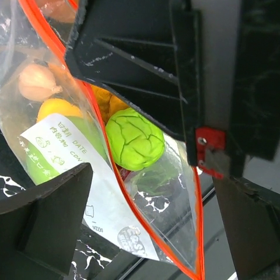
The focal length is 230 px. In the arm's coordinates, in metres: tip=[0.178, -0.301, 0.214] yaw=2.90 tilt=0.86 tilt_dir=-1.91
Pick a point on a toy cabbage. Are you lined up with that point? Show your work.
Toy cabbage: at (134, 139)
Spot straight below the gripper: (143, 159)
Error right in the image ≈ -0.010 m
Error up in the image ≈ 0.020 m
Image right, in the arm's axes = (cos(yaw), sin(yaw)) = (cos(2.90), sin(2.90)) = (-0.971, 0.239)
Image up, in the arm's axes = (-sin(yaw), cos(yaw)) = (-0.239, -0.971)
Move = error right · image right + error up · image up = -0.010 · (-0.971, 0.239) + 0.020 · (-0.239, -0.971) = (0.005, -0.022) m
Target = tip + move = (0.178, -0.301) + (0.005, -0.022) = (0.183, -0.323) m
Distance to move = √(0.005² + (-0.022)²) = 0.023 m
Lined up (within 0.02 m)? 0.023 ≥ 0.02, so no
